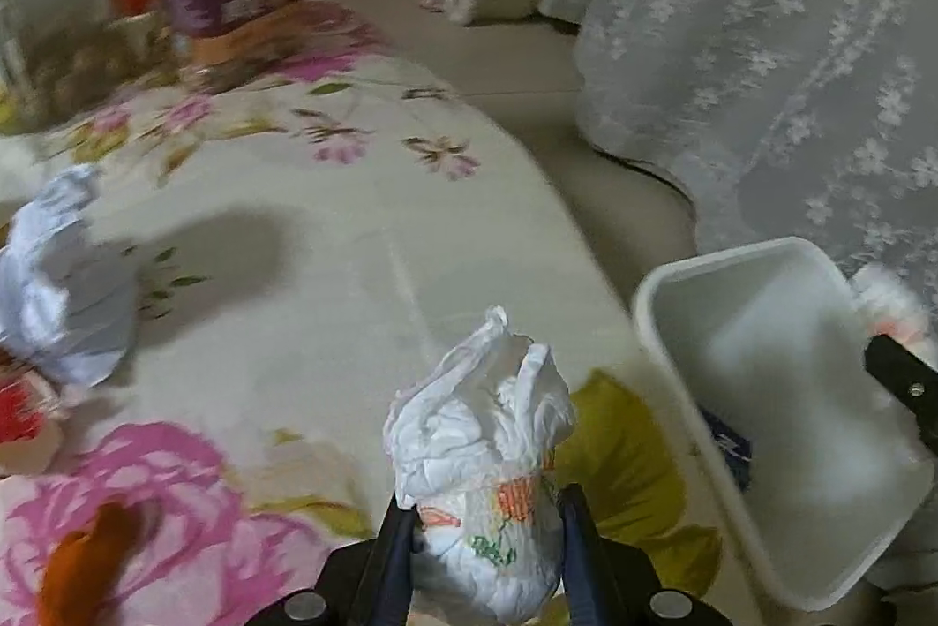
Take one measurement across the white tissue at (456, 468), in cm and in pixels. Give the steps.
True size ≈ 3.0 cm
Edge pixels: (393, 463), (543, 477)
Size in pixels = √((543 - 393)² + (477 - 463)²) = 151 px
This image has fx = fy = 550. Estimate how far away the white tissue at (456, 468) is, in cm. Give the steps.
Distance from the camera = focal length · true size / size in pixels = 550 · 3.0 / 151 = 10.9 cm
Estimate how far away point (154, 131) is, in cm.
26.4
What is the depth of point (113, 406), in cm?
20.1
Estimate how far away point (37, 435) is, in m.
0.170
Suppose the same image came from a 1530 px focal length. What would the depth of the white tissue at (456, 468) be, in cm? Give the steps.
Distance from the camera = focal length · true size / size in pixels = 1530 · 3.0 / 151 = 30.4 cm
